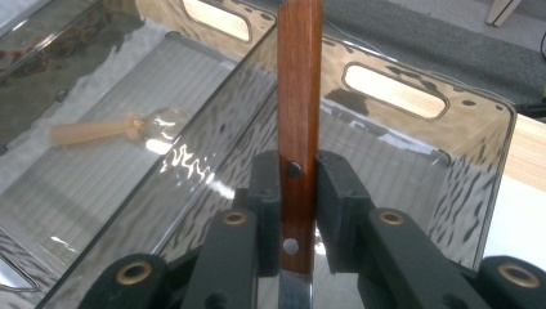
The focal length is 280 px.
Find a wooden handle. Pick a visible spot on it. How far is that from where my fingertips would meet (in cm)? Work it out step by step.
Where the fingertips would meet: pixel (294, 170), depth ≈ 11.2 cm
Wooden handle: pixel (300, 13), depth ≈ 8.1 cm
Forward = object depth − fingertip depth = 8.1 − 11.2 = -3.1 cm
Right of the fingertips ≈ -0.1 cm
Down from the fingertips ≈ -4.8 cm
Total distance = √(forward² + right² + down²) = √((-3.1)² + (-0.1)² + (-4.8)²) = 5.7 cm
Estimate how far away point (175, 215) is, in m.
0.23
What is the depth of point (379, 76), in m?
0.23
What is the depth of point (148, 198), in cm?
18.3
